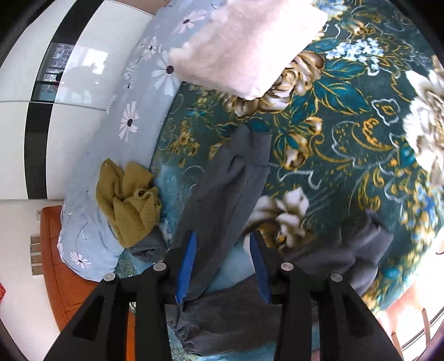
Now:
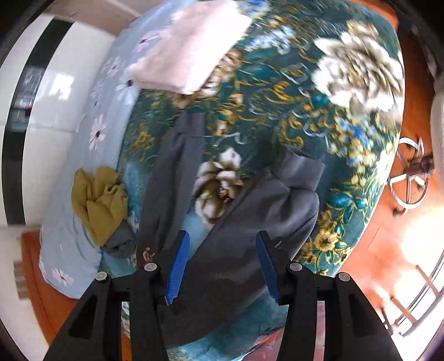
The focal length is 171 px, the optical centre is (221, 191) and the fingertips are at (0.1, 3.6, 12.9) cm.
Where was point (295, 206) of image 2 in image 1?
[354, 278]
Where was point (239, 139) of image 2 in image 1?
[311, 180]
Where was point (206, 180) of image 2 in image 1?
[263, 218]
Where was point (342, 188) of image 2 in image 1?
[397, 261]
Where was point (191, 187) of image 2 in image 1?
[244, 220]
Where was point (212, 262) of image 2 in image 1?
[254, 300]
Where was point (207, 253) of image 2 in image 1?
[248, 290]
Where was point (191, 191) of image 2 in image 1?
[243, 225]
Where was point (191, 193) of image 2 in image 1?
[242, 226]
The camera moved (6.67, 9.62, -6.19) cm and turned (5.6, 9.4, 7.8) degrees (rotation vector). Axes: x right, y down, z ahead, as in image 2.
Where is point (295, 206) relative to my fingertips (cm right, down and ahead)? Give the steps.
In image 1: (354, 278)
Lens distortion: too large to triangulate
Depth by eye ≈ 24.9 cm
Right of the camera ≈ 11.6 cm
Down from the camera ≈ 2.4 cm
From the fingertips = (right, down, depth) - fingertips = (11.6, 2.4, 24.9) - (0.1, 3.6, 12.9) = (11.5, -1.2, 12.0) cm
If I closed now, would that point be between the fingertips? no
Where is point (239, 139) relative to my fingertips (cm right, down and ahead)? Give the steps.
In image 1: (311, 180)
Lens distortion: noticeable, but triangulation still works here
With the camera's turn undone = (311, 180) rotated by (-5.6, -9.4, -7.8) degrees = (276, 187)
Disparity in y = 187 - 139 = 48 px
Pixels from centre = 187 - 191 = -4 px
Depth = (focal length × move down - pixels from centre × move ahead) / disparity = (171 × 9.62 - (-4) × (-6.19)) / 48 = (1645.02 - 24.76) / 48 = 1620.26 / 48 = 33.8 cm
Right of the camera ≈ 3.7 cm
Down from the camera ≈ -10.6 cm
From the fingertips = (right, down, depth) - fingertips = (3.7, -10.6, 33.8) - (0.1, 3.6, 12.9) = (3.6, -14.2, 20.9) cm
If I closed now, would that point be between the fingertips? no
